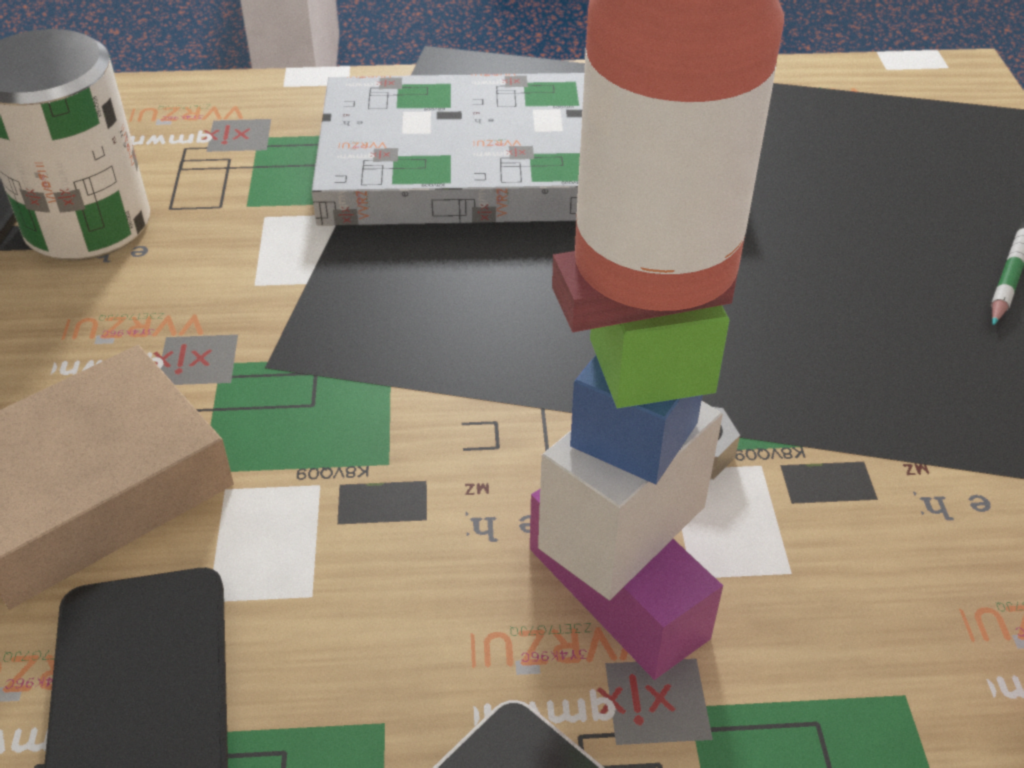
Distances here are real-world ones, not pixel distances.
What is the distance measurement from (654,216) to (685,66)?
0.049 meters

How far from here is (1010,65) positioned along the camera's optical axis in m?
2.163

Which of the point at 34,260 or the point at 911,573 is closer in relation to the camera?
the point at 911,573

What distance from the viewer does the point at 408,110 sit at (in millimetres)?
739

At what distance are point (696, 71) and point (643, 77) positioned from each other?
14mm

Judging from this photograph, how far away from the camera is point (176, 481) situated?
1.728 ft

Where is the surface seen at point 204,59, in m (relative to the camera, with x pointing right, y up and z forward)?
(-0.573, 0.604, 2.165)

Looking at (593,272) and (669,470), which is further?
(669,470)

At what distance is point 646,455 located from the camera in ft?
1.374

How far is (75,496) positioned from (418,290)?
0.227m

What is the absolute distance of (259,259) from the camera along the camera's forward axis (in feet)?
2.212

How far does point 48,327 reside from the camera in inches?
24.90

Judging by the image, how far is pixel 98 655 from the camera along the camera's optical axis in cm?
47.9

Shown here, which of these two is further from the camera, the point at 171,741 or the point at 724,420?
the point at 724,420

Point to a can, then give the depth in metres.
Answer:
(67, 147), 0.618 metres

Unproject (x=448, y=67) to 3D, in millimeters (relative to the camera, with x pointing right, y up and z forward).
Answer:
(-45, 225, 826)

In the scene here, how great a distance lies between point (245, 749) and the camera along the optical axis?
1.507 feet

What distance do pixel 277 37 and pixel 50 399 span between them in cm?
133.4
